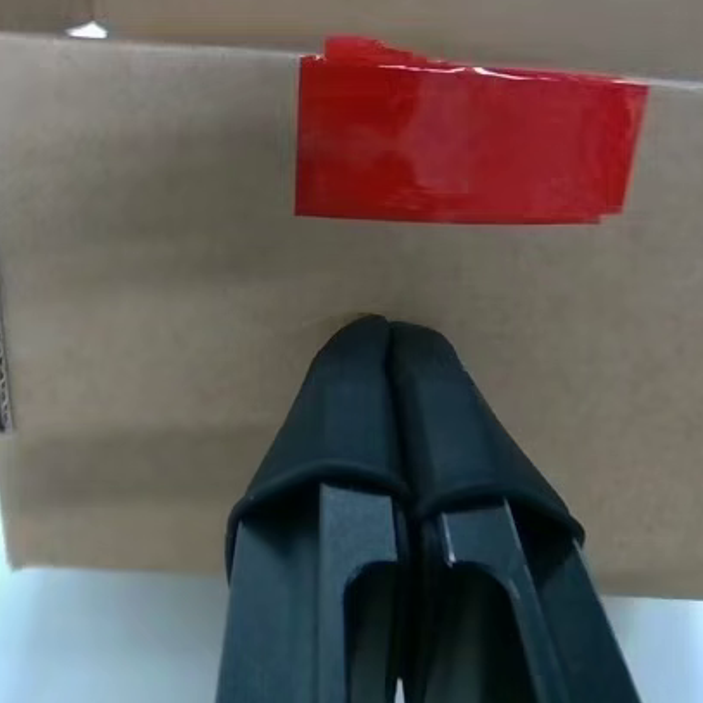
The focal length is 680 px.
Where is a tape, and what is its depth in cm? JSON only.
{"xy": [468, 142], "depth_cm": 9.3}
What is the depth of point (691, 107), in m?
0.092
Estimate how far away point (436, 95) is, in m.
0.091
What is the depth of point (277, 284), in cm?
9.9
